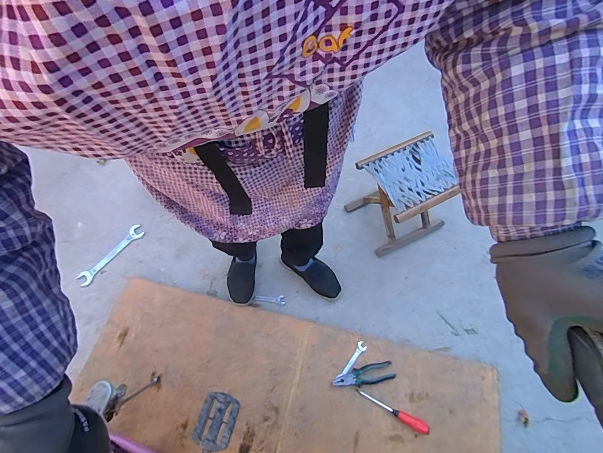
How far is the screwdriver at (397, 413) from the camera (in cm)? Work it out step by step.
Edges: (358, 388), (428, 434)
Actual size parallel to the image plane ≈ 24.8 cm
Size in the image = √((428 − 358)² + (434 − 388)²) = 84 px
Focal length ≈ 320 px
Depth = focal length × actual size / size in the image = 320 × 24.8 / 84 = 94.5 cm
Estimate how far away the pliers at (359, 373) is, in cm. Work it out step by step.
Edges: (333, 385), (395, 373)
Actual size parallel to the image plane ≈ 19.4 cm
Size in the image = √((395 − 333)² + (385 − 373)²) = 63 px
Depth = focal length × actual size / size in the image = 320 × 19.4 / 63 = 98.5 cm
